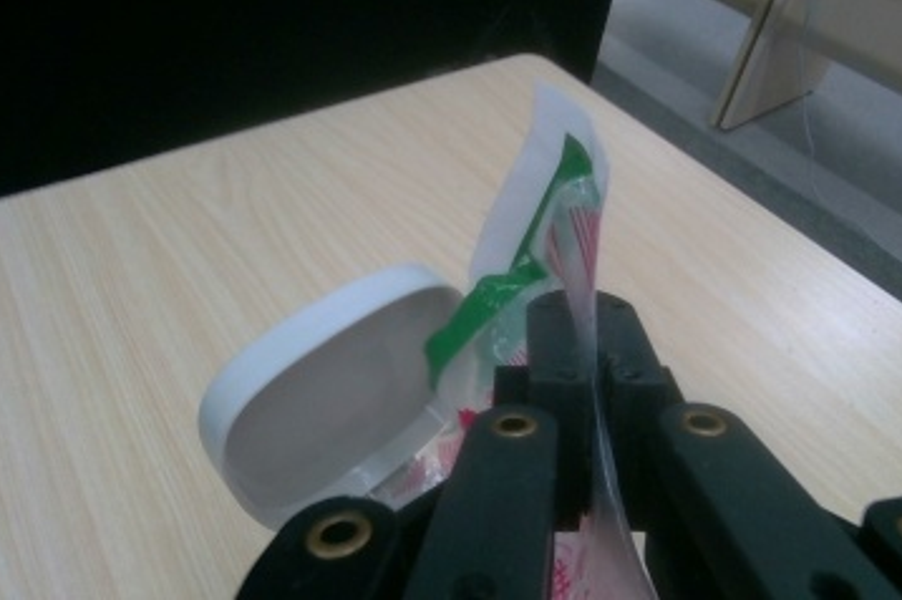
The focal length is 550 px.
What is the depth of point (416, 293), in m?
0.135
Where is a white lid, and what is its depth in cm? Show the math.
Position in the image: (321, 412)
Endpoints: (223, 474), (427, 338)
Size in pixels = sqrt((427 - 223)^2 + (474 - 338)^2) = 245 px
Real size: about 5.7 cm
Depth = focal length * real size / size in pixels = 550 * 5.7 / 245 = 12.8 cm
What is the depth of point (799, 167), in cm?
172.2
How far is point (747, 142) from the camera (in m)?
1.778
